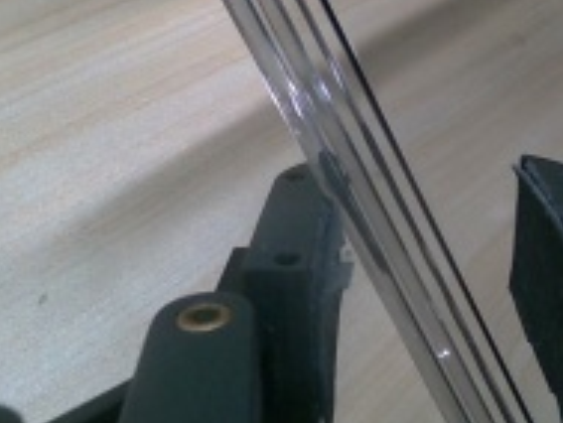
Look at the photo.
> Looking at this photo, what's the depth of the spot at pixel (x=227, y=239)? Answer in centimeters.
The spot at pixel (x=227, y=239) sits about 15.6 centimeters away.
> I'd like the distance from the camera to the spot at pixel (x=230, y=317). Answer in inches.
The camera is 2.7 inches from the spot at pixel (x=230, y=317).
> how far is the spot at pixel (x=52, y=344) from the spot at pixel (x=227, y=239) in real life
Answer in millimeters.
Roughly 43 millimeters in a straight line.
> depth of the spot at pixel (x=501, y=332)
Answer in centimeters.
Close to 16.3 centimeters.
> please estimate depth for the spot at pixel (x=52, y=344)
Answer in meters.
About 0.135 meters.
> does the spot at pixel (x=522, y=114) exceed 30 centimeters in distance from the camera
No.
